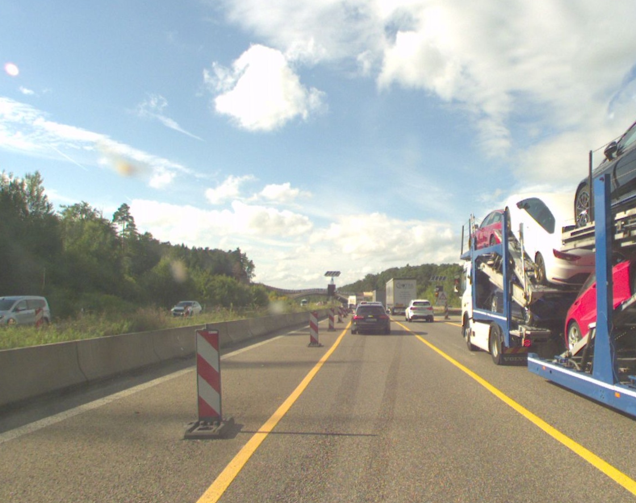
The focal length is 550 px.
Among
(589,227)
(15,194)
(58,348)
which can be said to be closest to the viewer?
(589,227)

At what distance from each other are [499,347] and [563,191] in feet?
13.1

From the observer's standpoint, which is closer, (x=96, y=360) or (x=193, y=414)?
(x=193, y=414)

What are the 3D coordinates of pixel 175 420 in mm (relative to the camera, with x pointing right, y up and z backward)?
(-1734, -2092, -6874)

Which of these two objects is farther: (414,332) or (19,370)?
(414,332)

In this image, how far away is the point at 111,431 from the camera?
21.4 feet

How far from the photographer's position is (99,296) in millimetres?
66694

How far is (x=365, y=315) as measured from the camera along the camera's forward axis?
24782mm

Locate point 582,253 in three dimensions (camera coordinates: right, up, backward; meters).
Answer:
(4.84, -0.04, -9.64)

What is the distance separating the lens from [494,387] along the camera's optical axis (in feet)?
30.1

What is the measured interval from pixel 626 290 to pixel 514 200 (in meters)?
5.65

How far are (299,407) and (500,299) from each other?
782cm

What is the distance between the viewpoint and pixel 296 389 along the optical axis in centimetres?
937

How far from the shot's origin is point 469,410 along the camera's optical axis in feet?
23.7

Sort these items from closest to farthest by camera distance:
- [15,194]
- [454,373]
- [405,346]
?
[454,373]
[405,346]
[15,194]

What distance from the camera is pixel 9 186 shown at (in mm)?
75647

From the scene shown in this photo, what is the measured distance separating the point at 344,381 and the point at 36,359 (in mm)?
5269

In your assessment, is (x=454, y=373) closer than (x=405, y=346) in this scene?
Yes

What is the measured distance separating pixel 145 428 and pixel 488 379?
655 cm

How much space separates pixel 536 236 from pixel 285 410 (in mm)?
6479

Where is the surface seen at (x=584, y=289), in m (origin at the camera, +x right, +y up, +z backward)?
(5.20, -0.74, -10.21)

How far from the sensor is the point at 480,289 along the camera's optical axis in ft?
49.2

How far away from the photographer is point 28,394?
8946 mm
